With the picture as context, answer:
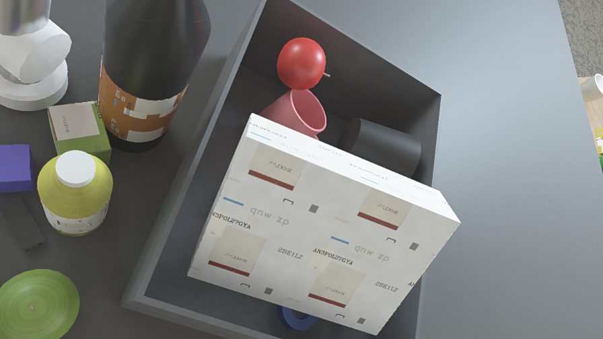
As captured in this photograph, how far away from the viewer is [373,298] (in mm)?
418

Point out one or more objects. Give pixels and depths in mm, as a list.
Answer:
- cup (381, 146): 527 mm
- bottle (75, 192): 361 mm
- box (319, 229): 377 mm

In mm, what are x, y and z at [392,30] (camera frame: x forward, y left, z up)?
(868, -195, 300)

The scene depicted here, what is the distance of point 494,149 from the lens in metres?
0.90

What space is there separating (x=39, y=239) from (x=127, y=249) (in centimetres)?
9.3

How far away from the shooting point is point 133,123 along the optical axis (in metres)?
0.45

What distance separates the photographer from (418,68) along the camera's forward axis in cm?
86.9

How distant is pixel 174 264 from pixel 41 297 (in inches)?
6.10

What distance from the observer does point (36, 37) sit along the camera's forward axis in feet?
1.31

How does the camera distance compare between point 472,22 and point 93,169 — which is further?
point 472,22

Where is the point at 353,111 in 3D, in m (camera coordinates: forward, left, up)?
(0.690, -0.090, 0.099)

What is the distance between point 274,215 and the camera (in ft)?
1.21

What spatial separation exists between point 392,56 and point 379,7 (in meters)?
0.12

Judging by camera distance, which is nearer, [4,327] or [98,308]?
[4,327]

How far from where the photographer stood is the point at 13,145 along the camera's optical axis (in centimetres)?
43.7

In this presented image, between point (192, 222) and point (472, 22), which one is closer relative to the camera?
point (192, 222)

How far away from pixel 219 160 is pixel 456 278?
0.47 m

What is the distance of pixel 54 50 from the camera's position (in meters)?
0.43
